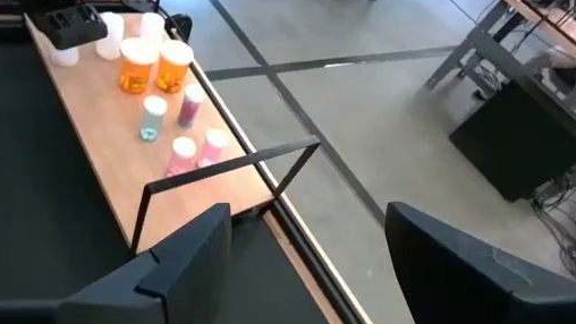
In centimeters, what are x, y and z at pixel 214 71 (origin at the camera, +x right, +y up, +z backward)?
(-39.1, 48.1, -196.7)

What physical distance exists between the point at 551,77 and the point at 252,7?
7.289 feet

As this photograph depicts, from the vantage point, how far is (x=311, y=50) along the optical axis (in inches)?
98.62

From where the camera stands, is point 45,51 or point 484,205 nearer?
point 45,51

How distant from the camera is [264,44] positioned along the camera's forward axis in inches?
91.52

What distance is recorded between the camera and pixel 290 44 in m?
2.446

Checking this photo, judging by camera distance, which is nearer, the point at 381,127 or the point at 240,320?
the point at 240,320

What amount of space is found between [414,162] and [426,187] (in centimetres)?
17.5

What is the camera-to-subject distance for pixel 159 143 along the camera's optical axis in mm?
488

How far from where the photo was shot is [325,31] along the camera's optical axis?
108.43 inches

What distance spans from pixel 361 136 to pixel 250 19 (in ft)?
3.503

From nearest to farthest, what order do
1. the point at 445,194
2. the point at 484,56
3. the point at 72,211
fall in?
the point at 72,211 < the point at 445,194 < the point at 484,56

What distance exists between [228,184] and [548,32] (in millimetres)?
2503

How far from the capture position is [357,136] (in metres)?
2.157

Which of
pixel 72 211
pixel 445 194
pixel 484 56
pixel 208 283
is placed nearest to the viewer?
pixel 208 283

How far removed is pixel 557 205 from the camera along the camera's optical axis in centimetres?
253.3

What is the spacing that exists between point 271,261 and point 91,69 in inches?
14.42

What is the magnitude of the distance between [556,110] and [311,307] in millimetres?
2223

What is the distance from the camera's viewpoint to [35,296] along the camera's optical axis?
0.368m

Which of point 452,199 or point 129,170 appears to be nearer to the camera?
point 129,170

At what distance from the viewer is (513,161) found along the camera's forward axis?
7.516 feet

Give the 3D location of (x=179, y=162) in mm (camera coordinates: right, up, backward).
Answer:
(-127, -1, -431)

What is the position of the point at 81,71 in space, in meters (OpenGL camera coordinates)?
(-0.285, 0.124, -0.501)
